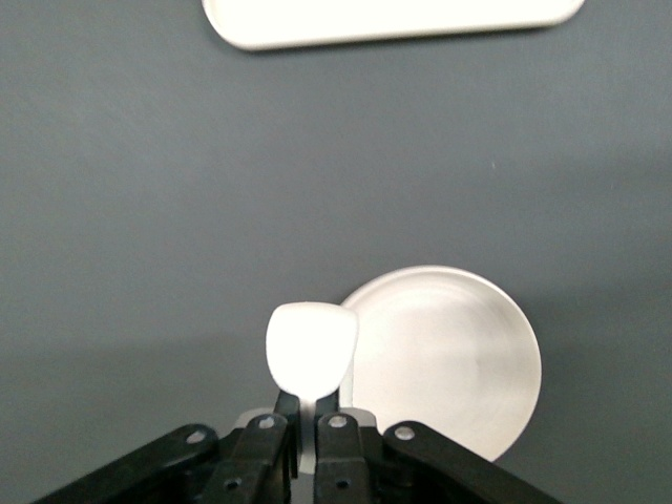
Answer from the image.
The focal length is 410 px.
white spatula (x, y) = <311, 350>
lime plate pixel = lime plate not found
3D distance between pixel <345, 48> and the plate at <450, 362> = 11.5 inches
